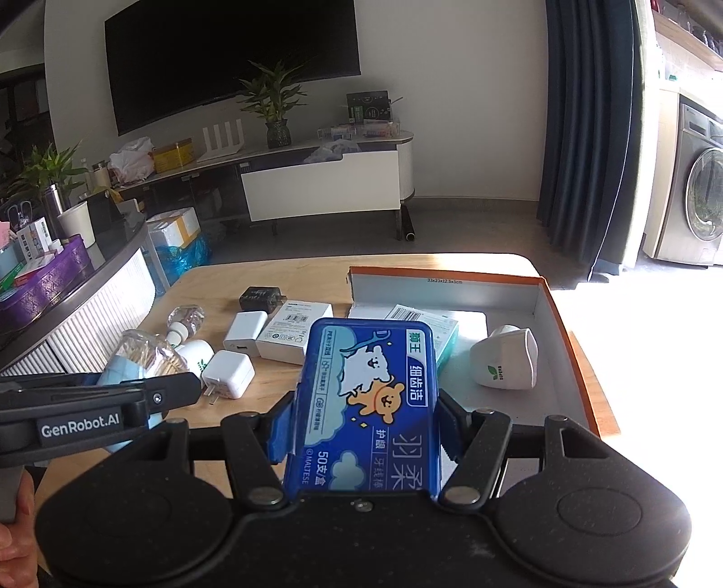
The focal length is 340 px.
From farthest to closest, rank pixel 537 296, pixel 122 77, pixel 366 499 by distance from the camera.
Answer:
pixel 122 77
pixel 537 296
pixel 366 499

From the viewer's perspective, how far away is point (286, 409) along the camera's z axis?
0.373 feet

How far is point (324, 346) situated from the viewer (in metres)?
0.13

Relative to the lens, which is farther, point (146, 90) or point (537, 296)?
point (146, 90)

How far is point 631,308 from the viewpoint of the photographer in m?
0.94

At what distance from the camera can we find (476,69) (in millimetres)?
1154

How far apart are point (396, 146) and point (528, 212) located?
33.19 inches

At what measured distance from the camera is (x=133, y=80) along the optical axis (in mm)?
1122

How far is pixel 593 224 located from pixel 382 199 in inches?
32.22

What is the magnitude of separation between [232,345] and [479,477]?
327 mm

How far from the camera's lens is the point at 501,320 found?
0.36 metres

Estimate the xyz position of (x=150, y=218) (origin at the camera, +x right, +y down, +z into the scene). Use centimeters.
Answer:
(-99.1, -46.1, 129.5)

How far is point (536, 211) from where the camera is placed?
1531 mm

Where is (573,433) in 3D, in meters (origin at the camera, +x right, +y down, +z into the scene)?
(0.057, 0.031, 0.075)

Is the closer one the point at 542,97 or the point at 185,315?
the point at 185,315

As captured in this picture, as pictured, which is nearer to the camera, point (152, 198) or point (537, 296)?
point (537, 296)

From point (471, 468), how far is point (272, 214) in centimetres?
131.5

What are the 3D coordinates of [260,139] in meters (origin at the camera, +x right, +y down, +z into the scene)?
(-0.497, -0.854, 1.410)

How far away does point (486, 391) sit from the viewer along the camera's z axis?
282 mm

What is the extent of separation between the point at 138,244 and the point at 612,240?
4.829 feet

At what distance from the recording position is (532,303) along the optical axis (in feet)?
1.17

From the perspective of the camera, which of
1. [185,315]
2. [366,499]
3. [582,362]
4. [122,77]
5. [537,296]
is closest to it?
[366,499]

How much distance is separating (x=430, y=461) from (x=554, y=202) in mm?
1529
